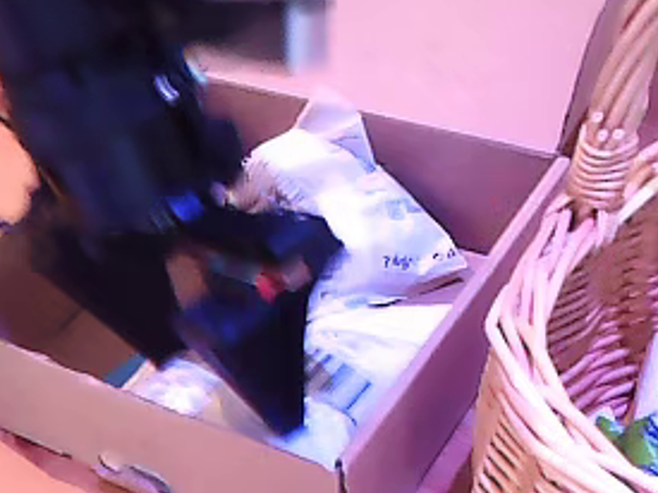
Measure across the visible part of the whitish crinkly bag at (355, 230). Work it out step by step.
Real span ≈ 9.9 cm
Endpoints: (279, 137), (408, 295)
Span in the image = √((408 - 279)² + (295 - 137)²) = 204 px
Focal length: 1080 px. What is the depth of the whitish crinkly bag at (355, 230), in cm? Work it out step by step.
Depth = focal length · real span / span in the image = 1080 · 9.9 / 204 = 52.4 cm
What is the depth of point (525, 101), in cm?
48.8
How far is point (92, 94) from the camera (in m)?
0.345
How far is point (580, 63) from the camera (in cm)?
49.3
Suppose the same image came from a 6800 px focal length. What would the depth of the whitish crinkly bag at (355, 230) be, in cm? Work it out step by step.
Depth = focal length · real span / span in the image = 6800 · 9.9 / 204 = 330.0 cm
